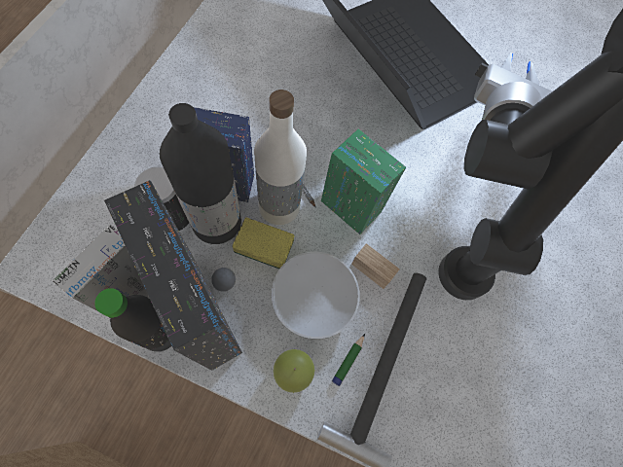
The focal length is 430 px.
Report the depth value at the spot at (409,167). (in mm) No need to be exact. 851
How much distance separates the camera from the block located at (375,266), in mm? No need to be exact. 726
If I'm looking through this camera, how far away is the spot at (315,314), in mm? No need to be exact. 727
